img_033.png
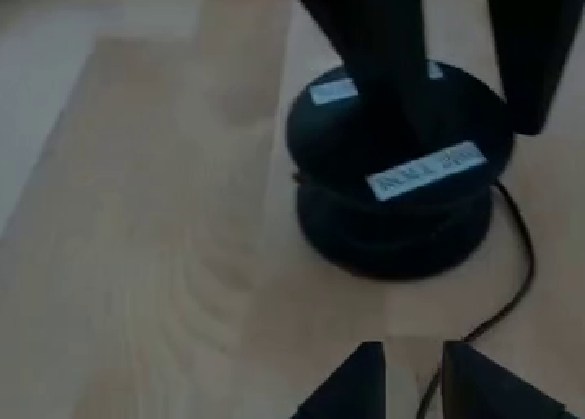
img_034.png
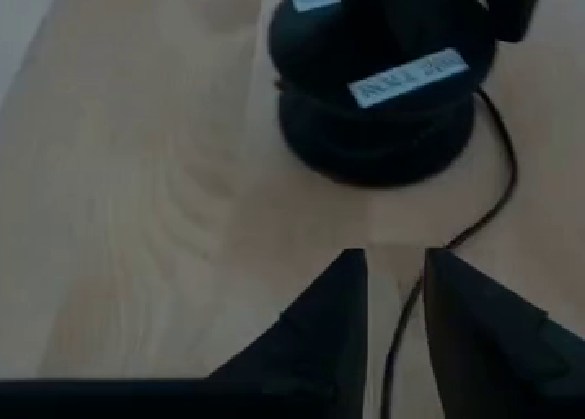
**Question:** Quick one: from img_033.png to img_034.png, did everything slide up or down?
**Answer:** up

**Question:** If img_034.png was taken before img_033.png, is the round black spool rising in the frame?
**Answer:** no

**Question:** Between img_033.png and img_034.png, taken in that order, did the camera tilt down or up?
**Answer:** down

